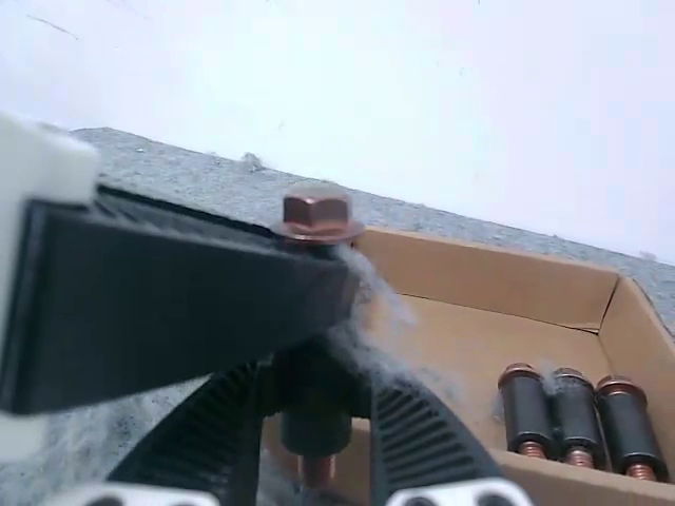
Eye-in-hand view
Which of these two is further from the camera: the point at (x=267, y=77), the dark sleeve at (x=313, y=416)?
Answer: The point at (x=267, y=77)
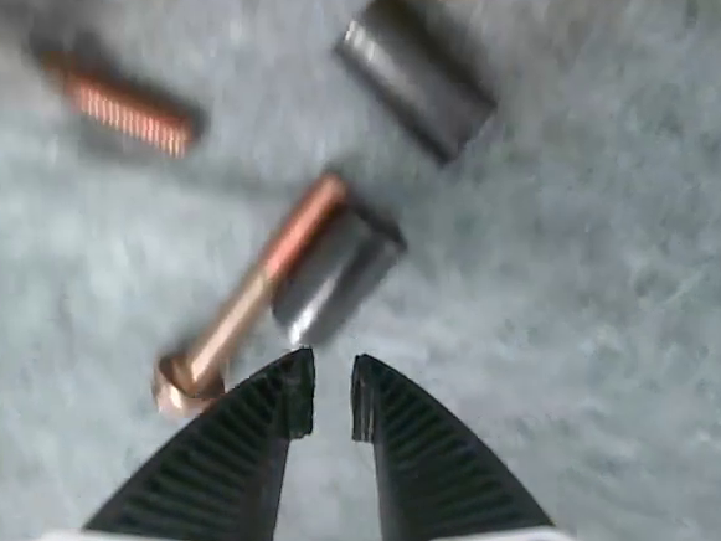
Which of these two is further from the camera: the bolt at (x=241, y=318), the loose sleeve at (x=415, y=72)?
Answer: The bolt
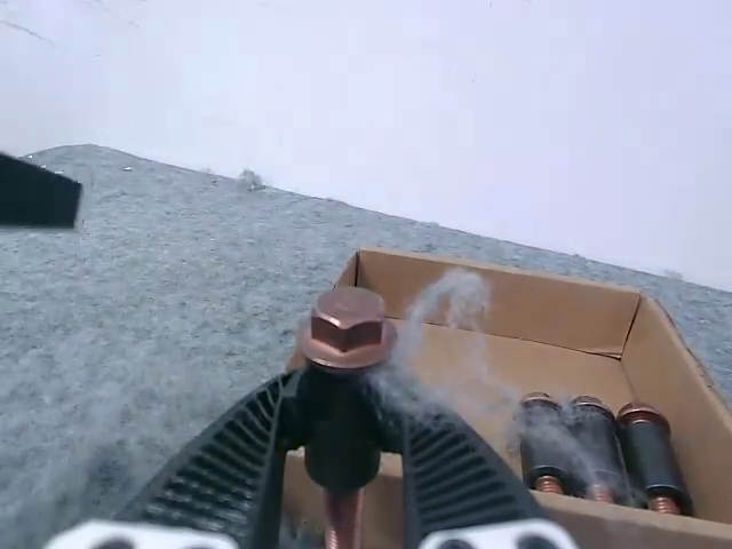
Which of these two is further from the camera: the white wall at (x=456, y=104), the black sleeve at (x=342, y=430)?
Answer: The white wall
